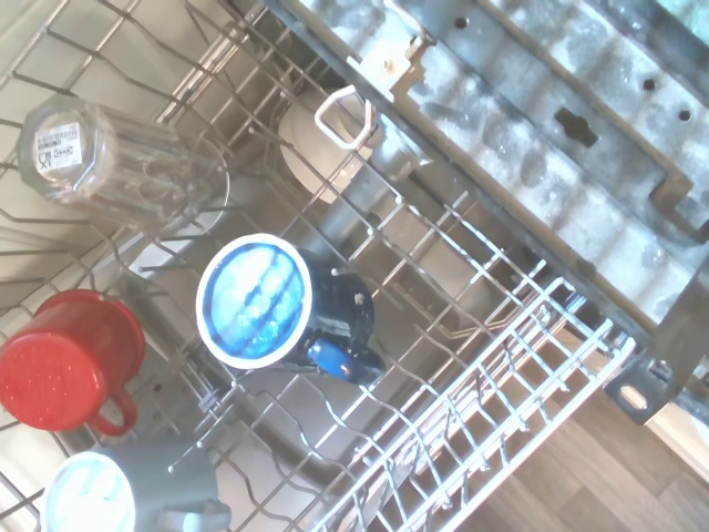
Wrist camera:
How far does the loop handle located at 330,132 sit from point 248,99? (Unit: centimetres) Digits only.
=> 9.4
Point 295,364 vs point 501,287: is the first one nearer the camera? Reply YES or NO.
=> YES
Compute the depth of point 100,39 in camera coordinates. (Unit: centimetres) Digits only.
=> 43.5
